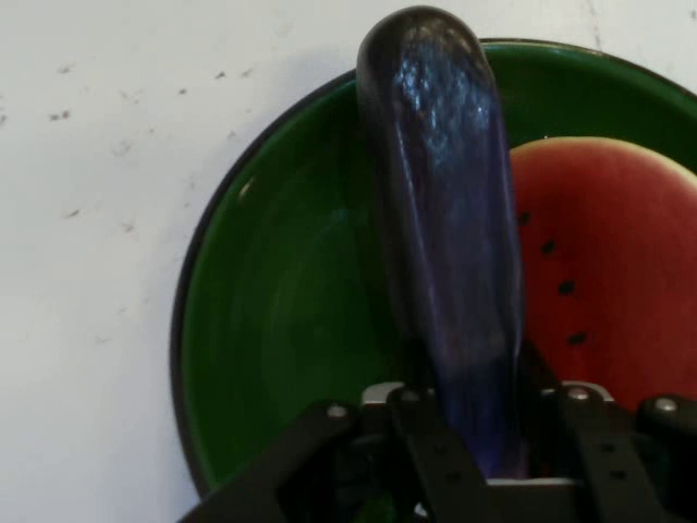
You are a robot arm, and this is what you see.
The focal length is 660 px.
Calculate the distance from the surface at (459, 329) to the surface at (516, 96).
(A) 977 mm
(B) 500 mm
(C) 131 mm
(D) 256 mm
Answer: (C) 131 mm
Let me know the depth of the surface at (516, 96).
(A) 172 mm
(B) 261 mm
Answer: (B) 261 mm
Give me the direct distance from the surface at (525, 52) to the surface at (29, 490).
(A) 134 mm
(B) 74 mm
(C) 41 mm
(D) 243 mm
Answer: (D) 243 mm
